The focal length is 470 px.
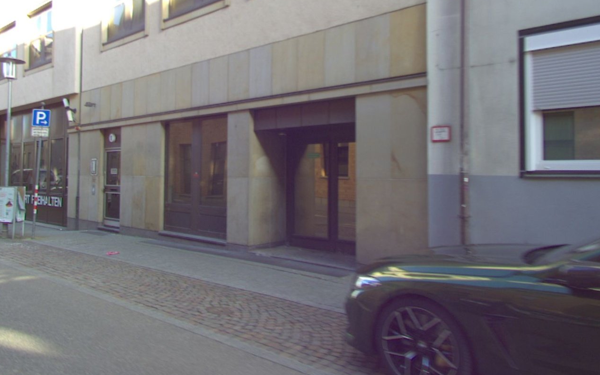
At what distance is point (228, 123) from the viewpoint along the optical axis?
10016 mm

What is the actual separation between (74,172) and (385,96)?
10581 mm

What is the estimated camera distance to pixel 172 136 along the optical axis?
36.6 ft

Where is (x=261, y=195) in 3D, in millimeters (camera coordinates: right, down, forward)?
(-757, 154, 9211)

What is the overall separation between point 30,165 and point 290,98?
1291 centimetres

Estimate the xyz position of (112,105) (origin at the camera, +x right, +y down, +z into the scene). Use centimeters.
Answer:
(-506, -213, 1225)

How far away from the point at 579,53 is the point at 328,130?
4.36m

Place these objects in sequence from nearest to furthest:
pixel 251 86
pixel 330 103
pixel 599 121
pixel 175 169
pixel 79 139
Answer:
pixel 599 121 → pixel 330 103 → pixel 251 86 → pixel 175 169 → pixel 79 139

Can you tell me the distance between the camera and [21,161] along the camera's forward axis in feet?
56.7

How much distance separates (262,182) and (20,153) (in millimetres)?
12864

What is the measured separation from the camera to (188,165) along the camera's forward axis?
35.7 ft

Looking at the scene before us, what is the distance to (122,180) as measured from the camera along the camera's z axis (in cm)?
1191

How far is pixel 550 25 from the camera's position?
18.4 feet

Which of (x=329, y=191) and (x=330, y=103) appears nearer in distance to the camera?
(x=330, y=103)

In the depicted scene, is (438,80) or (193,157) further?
(193,157)

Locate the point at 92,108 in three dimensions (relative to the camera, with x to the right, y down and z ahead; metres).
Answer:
(-5.90, -2.17, 12.90)

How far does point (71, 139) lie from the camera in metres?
13.9

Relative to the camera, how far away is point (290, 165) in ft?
32.1

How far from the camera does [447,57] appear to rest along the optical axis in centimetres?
641

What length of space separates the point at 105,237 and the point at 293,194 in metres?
5.44

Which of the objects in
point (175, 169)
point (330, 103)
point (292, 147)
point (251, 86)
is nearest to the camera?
point (330, 103)

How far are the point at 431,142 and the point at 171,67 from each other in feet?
21.4

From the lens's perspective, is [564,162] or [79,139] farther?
[79,139]
